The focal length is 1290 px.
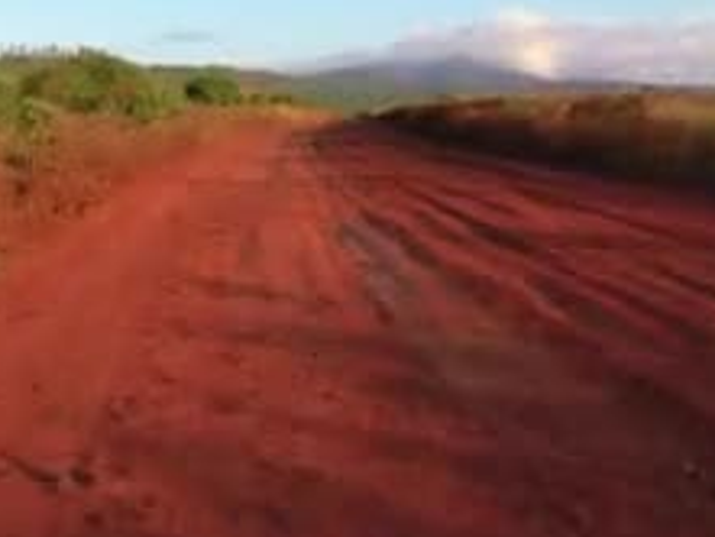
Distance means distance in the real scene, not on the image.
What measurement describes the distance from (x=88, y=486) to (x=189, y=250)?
791cm

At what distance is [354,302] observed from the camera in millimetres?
10309

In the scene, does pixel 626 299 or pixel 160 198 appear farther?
pixel 160 198

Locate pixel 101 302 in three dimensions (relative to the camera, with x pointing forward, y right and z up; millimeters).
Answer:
(10310, -2067, -276)

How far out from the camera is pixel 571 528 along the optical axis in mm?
5137

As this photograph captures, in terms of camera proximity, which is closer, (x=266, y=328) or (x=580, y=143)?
(x=266, y=328)

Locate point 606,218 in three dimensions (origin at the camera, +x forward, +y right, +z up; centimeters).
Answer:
(1662, 312, 65)

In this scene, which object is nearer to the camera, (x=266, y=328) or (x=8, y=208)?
(x=266, y=328)

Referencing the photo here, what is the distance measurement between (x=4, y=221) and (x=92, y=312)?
4.57 metres

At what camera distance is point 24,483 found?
5.70 metres

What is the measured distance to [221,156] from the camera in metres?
33.8

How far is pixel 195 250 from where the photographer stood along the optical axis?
529 inches

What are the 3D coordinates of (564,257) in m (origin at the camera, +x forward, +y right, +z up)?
(12.82, 2.00, 0.12)

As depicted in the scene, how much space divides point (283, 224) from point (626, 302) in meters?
6.58

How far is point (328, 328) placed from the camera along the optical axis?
924 centimetres

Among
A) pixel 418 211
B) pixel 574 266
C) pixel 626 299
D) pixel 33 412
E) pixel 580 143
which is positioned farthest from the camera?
pixel 580 143

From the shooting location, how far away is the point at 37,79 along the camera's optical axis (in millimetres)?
54130

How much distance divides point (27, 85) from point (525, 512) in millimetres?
50714

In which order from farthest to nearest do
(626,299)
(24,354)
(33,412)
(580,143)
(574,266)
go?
(580,143) → (574,266) → (626,299) → (24,354) → (33,412)

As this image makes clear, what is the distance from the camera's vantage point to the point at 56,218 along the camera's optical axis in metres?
16.2

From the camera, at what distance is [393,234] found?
595 inches

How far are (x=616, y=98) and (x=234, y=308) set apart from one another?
108 feet

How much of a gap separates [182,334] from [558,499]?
13.4 feet
